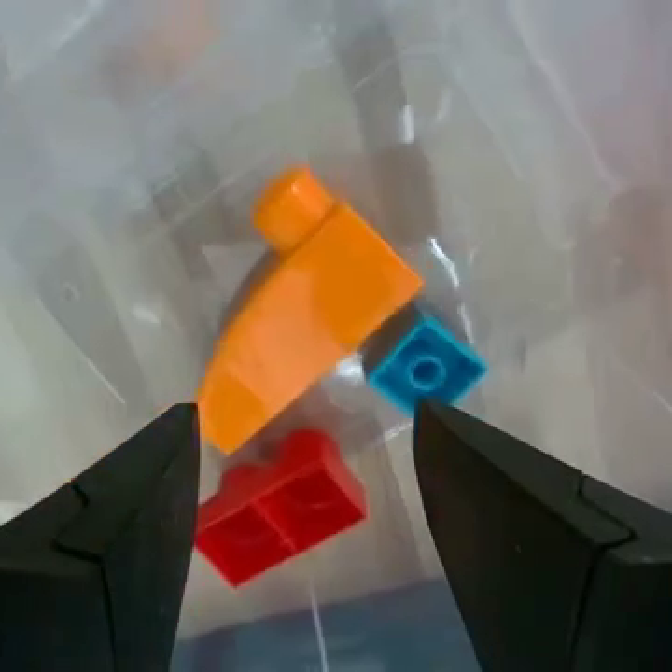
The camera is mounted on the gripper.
### Determine which of the orange brick located at (310, 320) and the red brick located at (275, 508) is farther from the gripper's fingertips and name it.
the red brick

### Against the small blue brick located at (426, 366), is the red brick located at (275, 508) positioned right or left in this shot?
left

### Considering only the vertical axis of the image, is the red brick located at (275, 508) down or up from the small blue brick located at (426, 366)?
down

